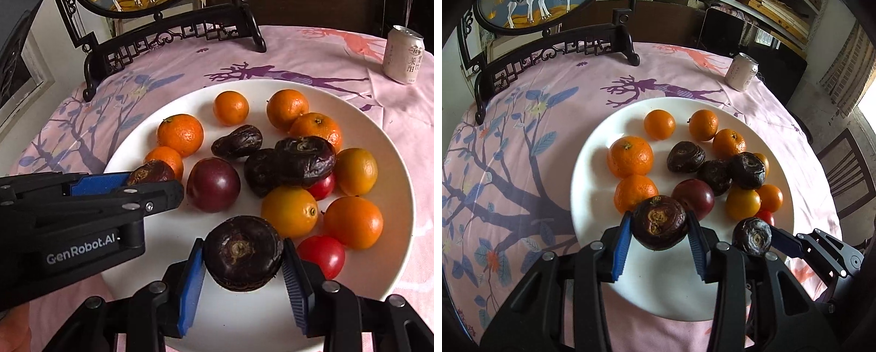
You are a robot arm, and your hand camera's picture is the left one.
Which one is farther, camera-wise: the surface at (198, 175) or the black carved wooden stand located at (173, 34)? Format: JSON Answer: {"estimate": "black carved wooden stand located at (173, 34)"}
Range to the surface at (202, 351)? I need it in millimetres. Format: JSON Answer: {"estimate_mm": 92}
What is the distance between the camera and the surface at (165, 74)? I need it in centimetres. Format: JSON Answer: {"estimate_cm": 36.9}
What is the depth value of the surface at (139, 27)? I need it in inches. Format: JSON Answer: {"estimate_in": 15.1}
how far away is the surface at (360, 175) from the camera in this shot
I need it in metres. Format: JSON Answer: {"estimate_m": 0.136}
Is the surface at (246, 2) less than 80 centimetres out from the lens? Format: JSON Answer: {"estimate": true}
